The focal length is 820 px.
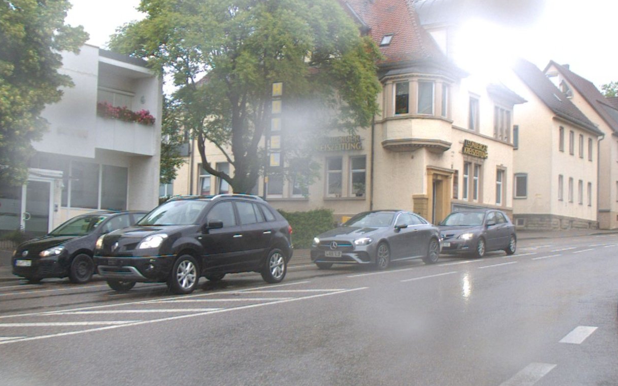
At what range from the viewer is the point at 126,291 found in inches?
545

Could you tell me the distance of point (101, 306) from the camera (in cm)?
1151

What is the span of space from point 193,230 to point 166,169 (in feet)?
83.9

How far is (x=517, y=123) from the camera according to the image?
55026mm

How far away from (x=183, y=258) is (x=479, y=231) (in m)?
13.5

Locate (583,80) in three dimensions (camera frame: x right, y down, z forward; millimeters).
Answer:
(23198, -9110, 71107)

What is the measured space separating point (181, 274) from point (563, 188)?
4548cm

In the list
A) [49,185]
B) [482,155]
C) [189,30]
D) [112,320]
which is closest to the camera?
[112,320]

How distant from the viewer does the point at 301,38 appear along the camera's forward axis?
3036cm

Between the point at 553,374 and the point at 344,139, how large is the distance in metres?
34.0

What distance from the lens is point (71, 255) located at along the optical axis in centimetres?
1639

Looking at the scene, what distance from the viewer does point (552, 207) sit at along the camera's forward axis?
53311 millimetres

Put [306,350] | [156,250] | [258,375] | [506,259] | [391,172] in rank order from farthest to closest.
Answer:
[391,172] → [506,259] → [156,250] → [306,350] → [258,375]

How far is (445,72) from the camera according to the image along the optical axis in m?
39.0

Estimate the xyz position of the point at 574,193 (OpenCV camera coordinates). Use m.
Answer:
(18.04, 0.04, 56.98)

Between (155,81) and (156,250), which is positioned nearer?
(156,250)

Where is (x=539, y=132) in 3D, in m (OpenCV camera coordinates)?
(14.70, -3.67, 53.31)

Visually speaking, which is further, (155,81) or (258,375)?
(155,81)

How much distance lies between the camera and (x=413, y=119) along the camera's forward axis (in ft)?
127

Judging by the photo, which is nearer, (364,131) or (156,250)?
(156,250)

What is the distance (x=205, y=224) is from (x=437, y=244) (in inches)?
385

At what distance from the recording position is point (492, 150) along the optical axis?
4537 centimetres

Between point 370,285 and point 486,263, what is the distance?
21.3ft
